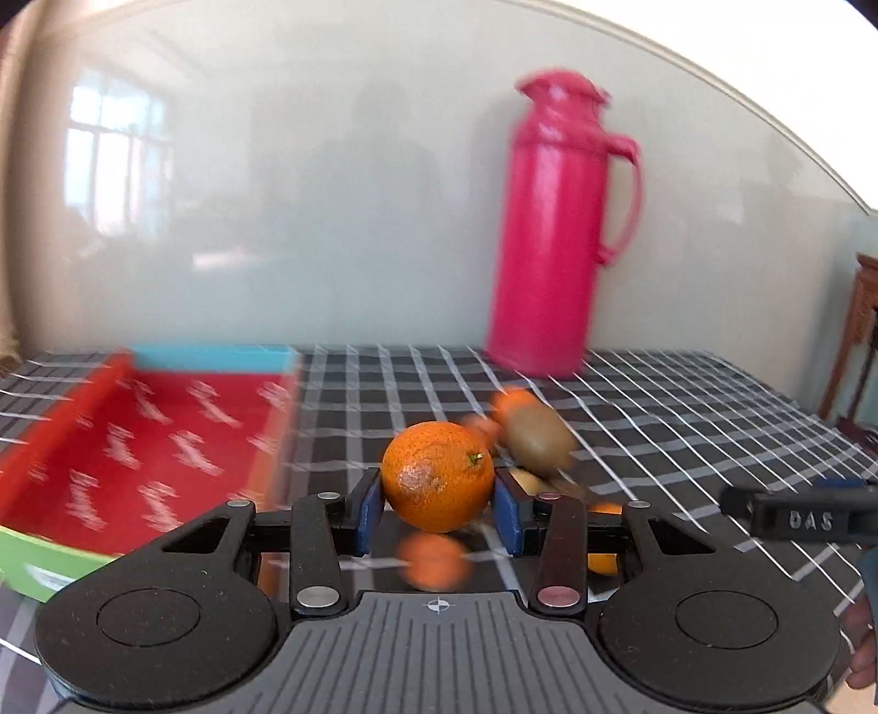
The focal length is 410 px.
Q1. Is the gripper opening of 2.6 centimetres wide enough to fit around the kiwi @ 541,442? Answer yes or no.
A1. no

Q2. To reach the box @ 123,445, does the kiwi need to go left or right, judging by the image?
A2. left

